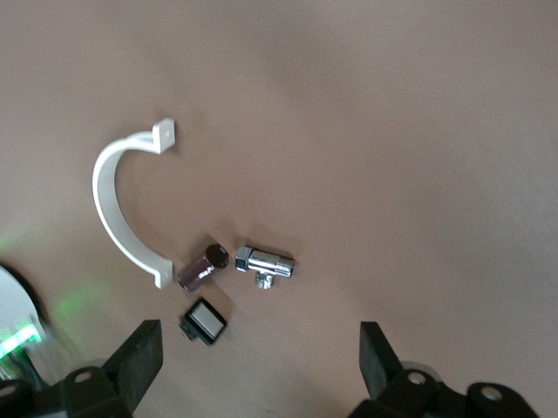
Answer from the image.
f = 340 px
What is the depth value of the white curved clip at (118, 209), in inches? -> 15.7 inches.
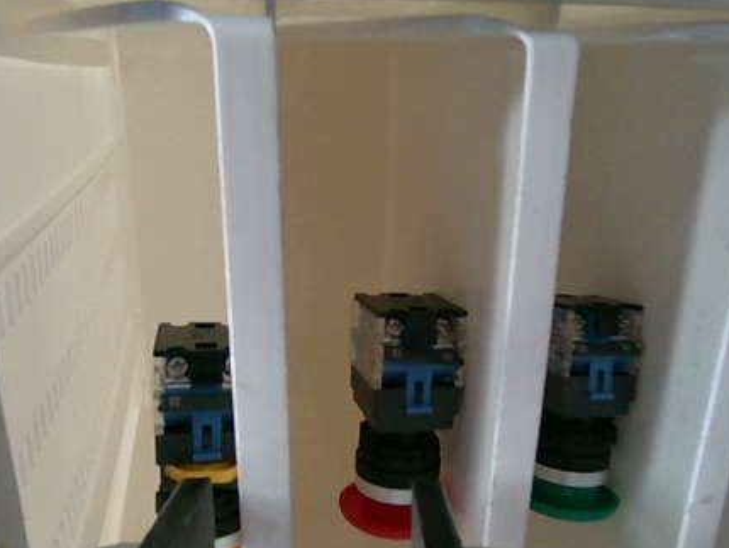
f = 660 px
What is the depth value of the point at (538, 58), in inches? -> 5.6 inches.
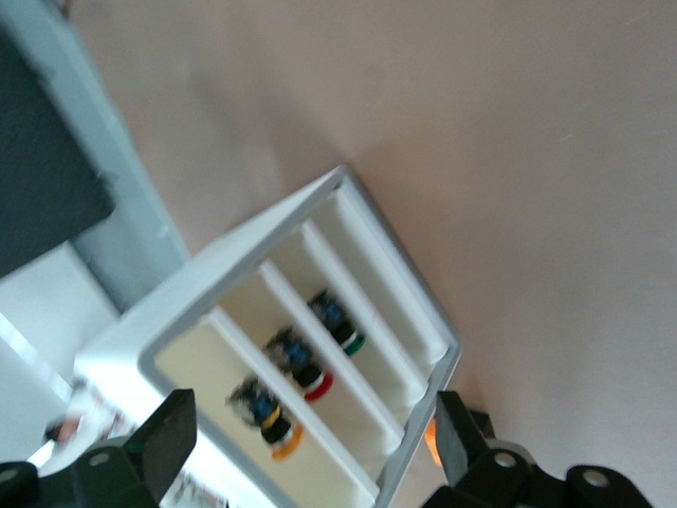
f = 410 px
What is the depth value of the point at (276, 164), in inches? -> 20.7 inches.
